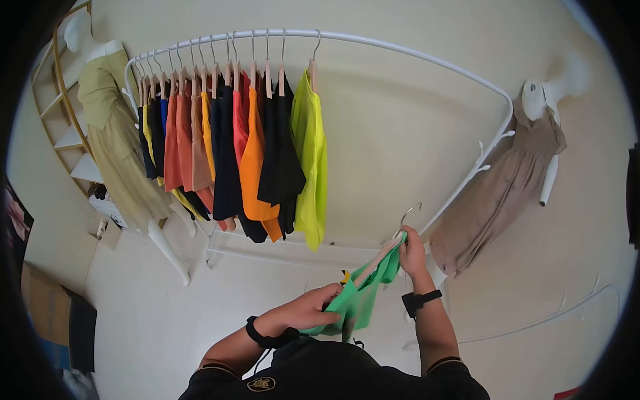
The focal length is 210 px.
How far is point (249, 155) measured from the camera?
1.465 ft

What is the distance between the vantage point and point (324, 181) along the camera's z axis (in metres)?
0.530

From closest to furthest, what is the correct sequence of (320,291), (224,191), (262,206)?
(320,291), (224,191), (262,206)

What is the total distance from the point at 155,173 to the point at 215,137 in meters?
0.309

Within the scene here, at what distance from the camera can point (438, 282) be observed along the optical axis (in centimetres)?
99.6

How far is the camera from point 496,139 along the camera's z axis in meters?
0.524

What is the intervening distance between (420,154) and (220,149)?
1008mm

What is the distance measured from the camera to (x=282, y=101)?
0.445 metres

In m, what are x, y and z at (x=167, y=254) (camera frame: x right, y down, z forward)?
(-1.055, 0.381, 1.129)

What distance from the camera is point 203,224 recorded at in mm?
1273

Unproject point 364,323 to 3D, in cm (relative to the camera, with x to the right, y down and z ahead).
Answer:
(19.7, 56.0, 81.3)

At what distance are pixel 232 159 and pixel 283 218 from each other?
31.4 cm

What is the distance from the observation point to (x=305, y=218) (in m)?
0.630

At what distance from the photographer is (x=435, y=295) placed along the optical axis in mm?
411

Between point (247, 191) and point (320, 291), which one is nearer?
point (320, 291)

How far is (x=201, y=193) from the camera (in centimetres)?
62.3

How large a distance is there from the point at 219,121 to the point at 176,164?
198mm

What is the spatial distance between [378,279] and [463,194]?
64.9 cm

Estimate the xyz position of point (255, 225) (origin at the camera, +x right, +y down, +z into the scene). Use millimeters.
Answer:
(-258, 102, 811)

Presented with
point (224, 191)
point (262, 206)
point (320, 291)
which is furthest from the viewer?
point (262, 206)

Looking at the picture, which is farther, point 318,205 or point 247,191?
point 318,205

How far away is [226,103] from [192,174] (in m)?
0.199
